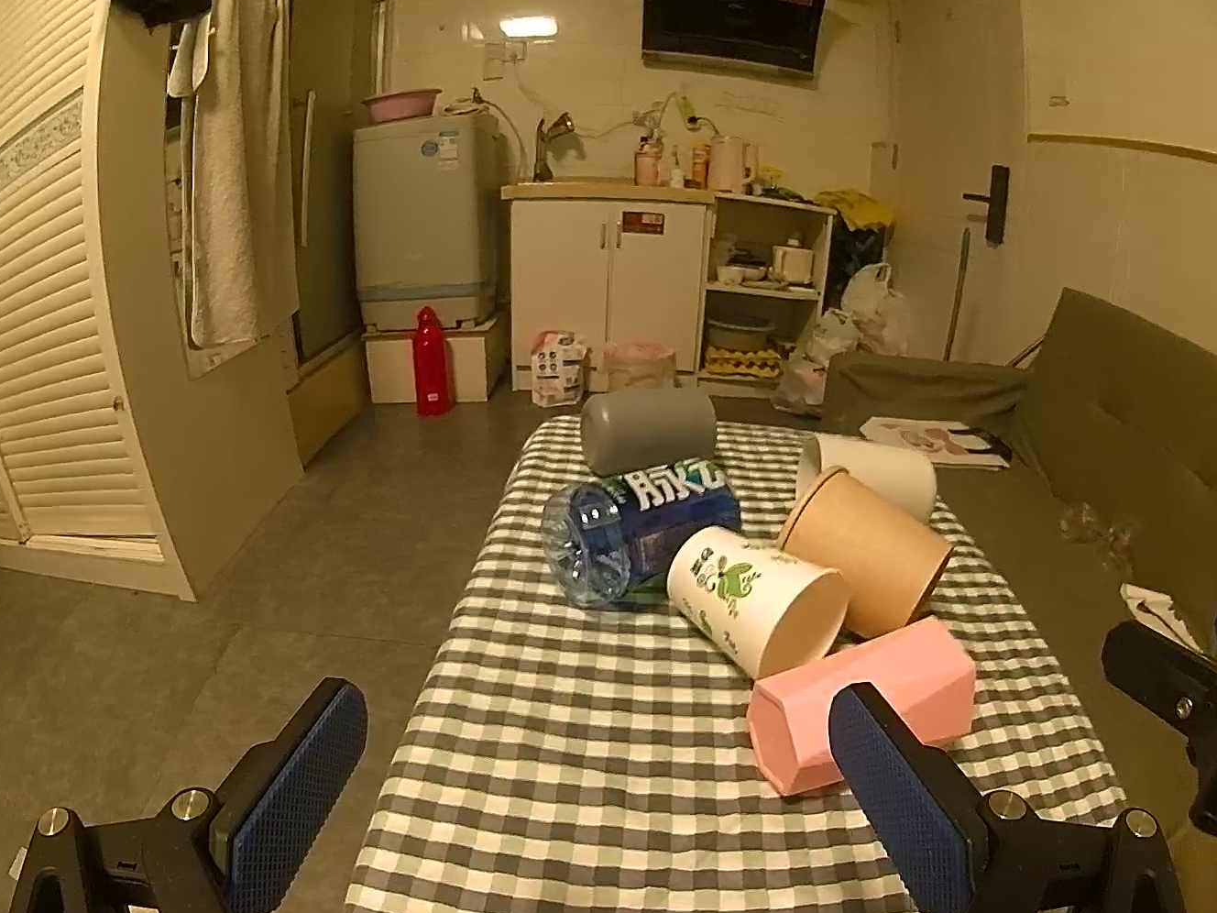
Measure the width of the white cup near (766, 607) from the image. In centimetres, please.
Roughly 6.0cm.
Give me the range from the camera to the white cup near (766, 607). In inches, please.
Roughly 9.8in.
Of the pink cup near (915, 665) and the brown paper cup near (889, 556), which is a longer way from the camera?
The brown paper cup.
